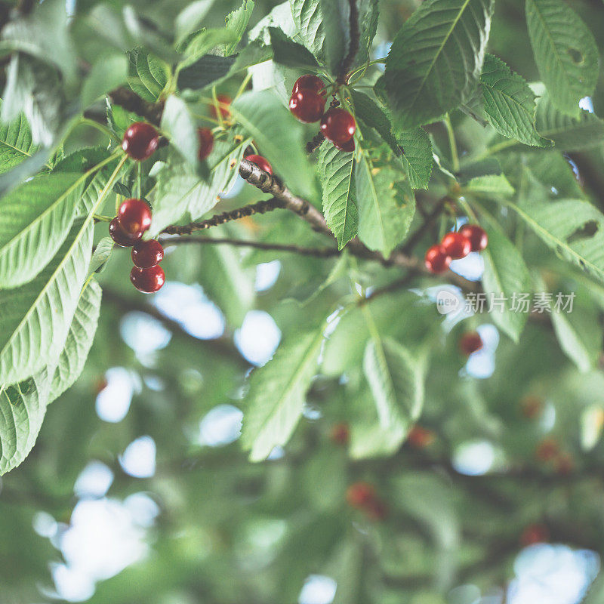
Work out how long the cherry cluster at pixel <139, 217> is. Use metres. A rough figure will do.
0.08 metres
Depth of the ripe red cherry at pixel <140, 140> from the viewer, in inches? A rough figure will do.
15 inches
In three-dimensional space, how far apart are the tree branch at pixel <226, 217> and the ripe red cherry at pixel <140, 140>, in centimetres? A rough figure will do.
9 centimetres
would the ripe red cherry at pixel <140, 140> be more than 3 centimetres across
no
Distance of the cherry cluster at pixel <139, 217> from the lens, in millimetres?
395 millimetres
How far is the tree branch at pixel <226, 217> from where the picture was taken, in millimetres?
451 millimetres
